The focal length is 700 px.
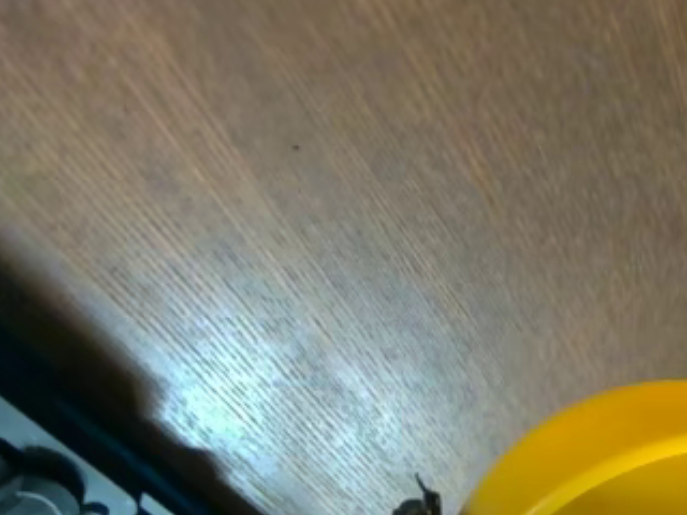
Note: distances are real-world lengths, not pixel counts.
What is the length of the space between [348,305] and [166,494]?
100mm

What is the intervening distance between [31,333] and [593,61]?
19.7 cm

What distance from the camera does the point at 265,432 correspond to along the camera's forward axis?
0.889ft

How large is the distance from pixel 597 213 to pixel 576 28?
62 millimetres

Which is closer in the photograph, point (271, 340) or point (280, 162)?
point (280, 162)

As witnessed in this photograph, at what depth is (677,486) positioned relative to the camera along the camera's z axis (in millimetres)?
93

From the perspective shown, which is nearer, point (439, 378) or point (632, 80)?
point (632, 80)

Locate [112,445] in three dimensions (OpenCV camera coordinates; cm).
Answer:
(-7.4, 6.2, 24.1)

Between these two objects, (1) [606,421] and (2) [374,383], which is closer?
(1) [606,421]

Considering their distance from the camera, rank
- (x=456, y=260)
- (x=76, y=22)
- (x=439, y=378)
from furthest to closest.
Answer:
1. (x=439, y=378)
2. (x=456, y=260)
3. (x=76, y=22)

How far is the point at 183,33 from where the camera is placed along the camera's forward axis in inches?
7.74

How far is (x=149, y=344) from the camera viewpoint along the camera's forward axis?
248mm

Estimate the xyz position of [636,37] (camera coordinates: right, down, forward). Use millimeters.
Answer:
(86, -65, 196)

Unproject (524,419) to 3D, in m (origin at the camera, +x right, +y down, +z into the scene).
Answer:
(0.074, 0.066, 0.273)

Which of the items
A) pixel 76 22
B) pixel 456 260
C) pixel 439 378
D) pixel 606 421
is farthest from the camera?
pixel 439 378

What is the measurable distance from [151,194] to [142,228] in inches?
0.48

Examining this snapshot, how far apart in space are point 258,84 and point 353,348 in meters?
0.097

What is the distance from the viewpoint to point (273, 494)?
0.289m

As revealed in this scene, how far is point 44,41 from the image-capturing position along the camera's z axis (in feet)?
0.649

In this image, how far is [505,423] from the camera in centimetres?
27.3

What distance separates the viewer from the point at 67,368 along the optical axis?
25.2 centimetres

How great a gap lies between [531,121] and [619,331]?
3.71 inches

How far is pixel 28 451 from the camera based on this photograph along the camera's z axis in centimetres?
23.3
